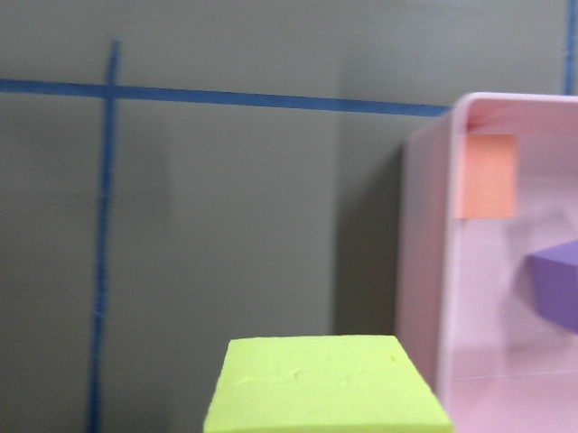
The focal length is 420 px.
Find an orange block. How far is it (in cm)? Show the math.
Position in the image: (490, 155)
Opposite edges: (486, 217), (490, 135)
Apparent span = √((490 − 486)² + (217 − 135)²) = 82 px
Physical span ≈ 6.1 cm
Depth = focal length × physical span / apparent span = 420 × 6.1 / 82 = 31.2 cm
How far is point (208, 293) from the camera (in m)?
0.343
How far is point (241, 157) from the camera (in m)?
0.340
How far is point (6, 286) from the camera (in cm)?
32.3
